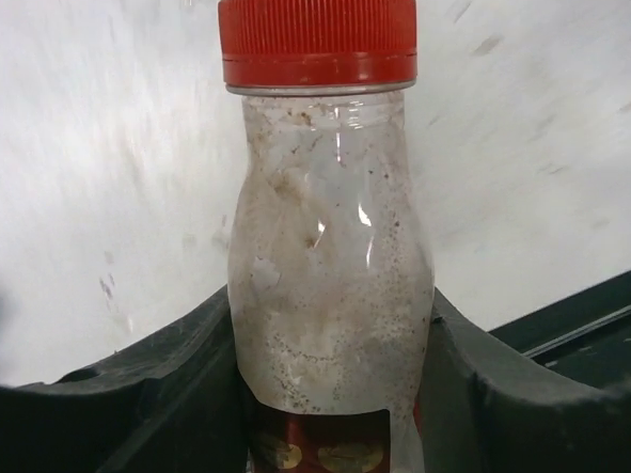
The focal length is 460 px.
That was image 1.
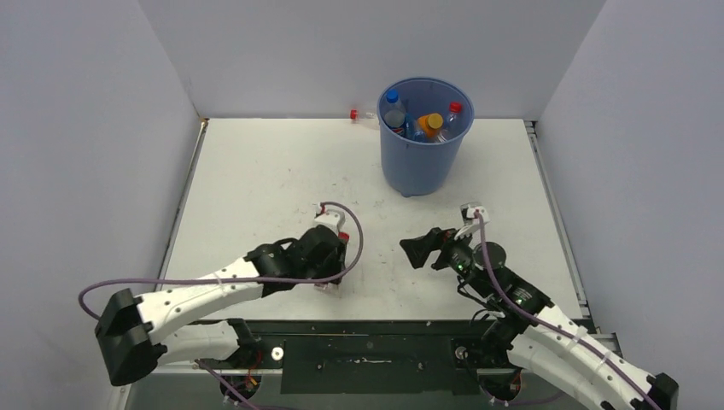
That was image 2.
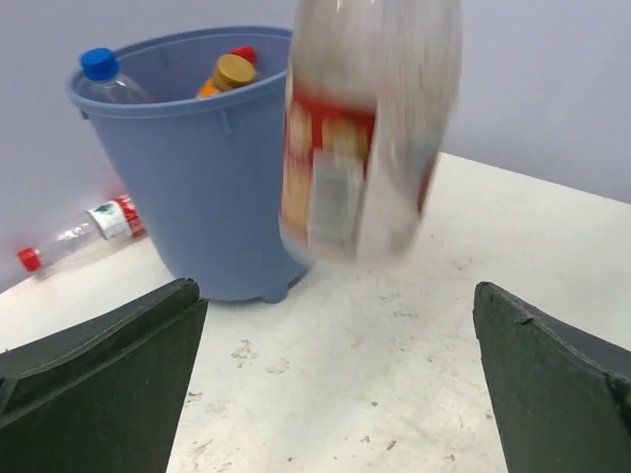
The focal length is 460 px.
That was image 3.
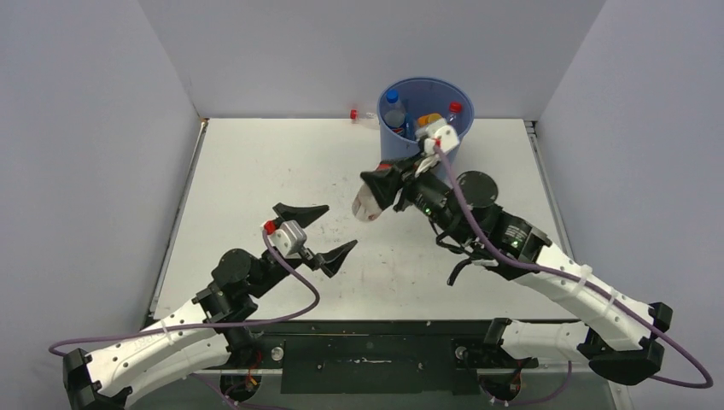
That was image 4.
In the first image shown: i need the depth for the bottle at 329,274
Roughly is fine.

9 cm.

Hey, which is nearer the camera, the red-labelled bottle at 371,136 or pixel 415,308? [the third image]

The red-labelled bottle at 371,136.

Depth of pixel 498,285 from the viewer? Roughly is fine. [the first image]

26 cm.

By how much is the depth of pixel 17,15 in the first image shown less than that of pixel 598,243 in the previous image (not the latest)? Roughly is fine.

37 cm.

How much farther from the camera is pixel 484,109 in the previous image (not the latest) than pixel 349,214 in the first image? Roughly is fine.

68 cm.

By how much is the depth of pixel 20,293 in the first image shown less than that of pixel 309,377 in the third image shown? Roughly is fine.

24 cm.

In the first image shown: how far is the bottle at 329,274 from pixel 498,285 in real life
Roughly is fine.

20 cm.

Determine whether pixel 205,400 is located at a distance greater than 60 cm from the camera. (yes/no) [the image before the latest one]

No.

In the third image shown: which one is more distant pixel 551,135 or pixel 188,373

Pixel 551,135.

